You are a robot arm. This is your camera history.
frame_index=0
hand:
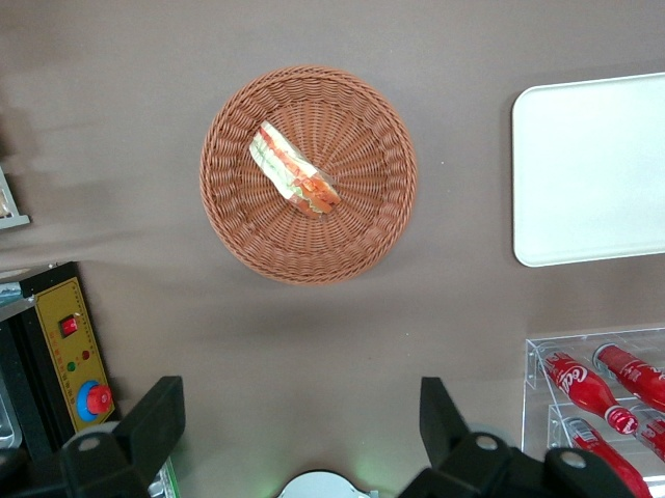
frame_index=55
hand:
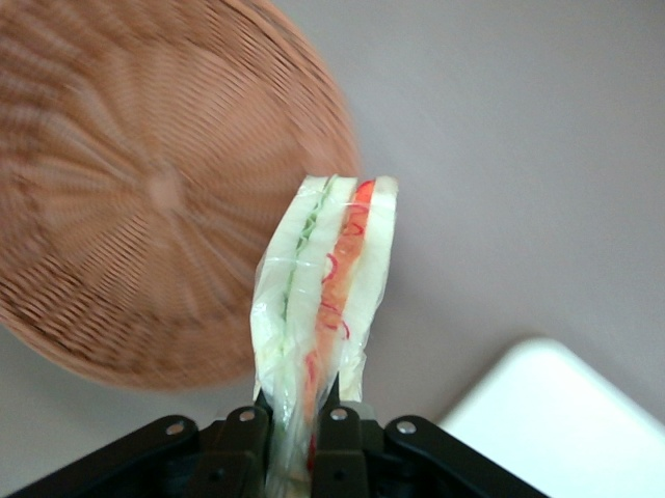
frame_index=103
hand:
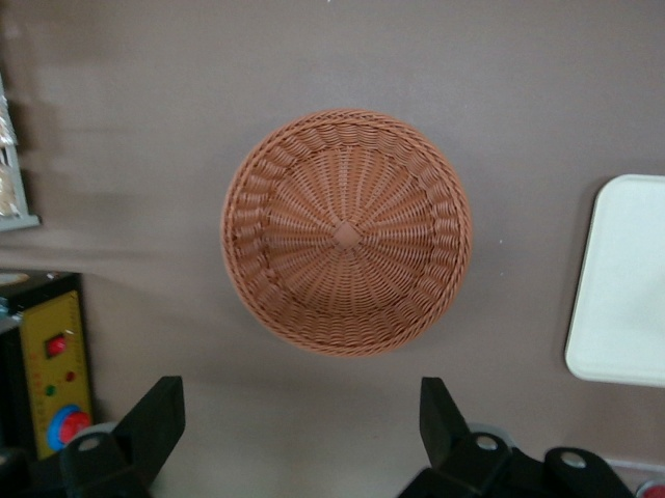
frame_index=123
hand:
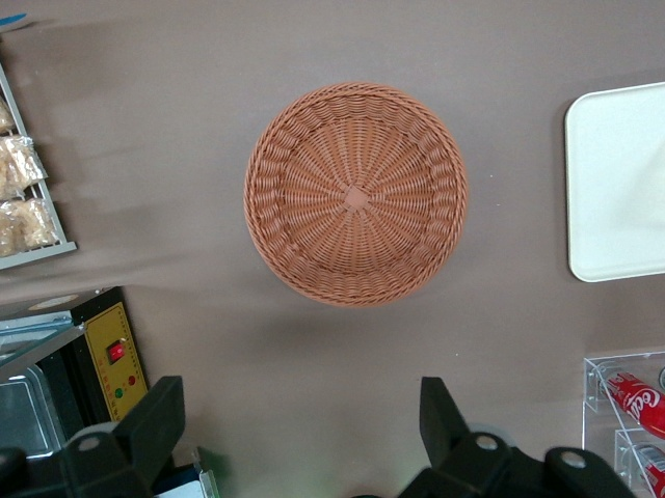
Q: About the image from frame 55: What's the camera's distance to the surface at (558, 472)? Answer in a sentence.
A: From the lens, the surface at (558, 472) is about 35.4cm away.
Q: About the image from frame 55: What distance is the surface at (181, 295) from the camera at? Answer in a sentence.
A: The depth at the surface at (181, 295) is 32.5cm.
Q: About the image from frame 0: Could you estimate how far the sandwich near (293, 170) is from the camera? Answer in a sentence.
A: Looking through the camera, the sandwich near (293, 170) is about 48.1cm away.
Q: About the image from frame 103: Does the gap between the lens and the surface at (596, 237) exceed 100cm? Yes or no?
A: No.
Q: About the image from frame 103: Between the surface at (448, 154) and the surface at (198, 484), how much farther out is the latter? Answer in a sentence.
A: Behind the surface at (448, 154), at a greater camera distance, sits the surface at (198, 484), by 13.8cm.
